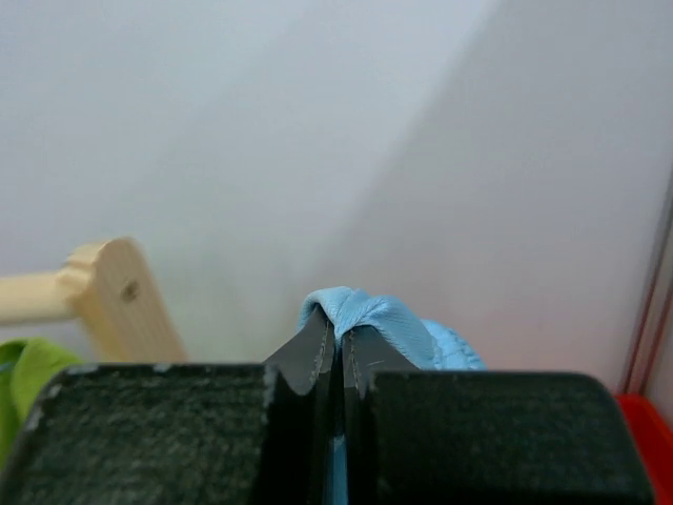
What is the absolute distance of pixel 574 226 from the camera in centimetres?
52.8

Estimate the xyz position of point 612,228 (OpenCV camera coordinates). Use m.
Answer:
(0.358, -0.040, 0.530)

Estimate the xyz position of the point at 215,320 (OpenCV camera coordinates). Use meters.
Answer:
(-0.178, 0.088, 0.594)

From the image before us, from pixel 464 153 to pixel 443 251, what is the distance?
13.2 centimetres

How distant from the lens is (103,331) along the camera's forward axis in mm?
198

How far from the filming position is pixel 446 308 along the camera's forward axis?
0.591m

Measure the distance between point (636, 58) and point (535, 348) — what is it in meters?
0.407

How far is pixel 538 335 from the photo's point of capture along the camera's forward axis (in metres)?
0.618

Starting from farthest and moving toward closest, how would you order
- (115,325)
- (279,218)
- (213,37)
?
(279,218)
(213,37)
(115,325)

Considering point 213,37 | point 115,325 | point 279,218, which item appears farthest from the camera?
point 279,218

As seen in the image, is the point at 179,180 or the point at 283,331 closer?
the point at 179,180

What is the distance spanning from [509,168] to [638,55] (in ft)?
0.559

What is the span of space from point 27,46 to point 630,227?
2.379 feet

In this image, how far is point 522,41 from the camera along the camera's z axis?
419mm

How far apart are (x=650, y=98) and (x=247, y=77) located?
444 millimetres

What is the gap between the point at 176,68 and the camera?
0.421 metres

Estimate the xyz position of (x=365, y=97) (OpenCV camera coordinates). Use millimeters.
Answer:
(29, -174, 442)

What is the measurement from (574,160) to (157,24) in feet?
1.577

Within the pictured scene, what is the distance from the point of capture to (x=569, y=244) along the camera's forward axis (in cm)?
54.1

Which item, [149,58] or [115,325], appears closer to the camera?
[115,325]

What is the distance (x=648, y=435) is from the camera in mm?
621

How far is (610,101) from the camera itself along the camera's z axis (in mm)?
450

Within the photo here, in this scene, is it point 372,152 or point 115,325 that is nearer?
point 115,325
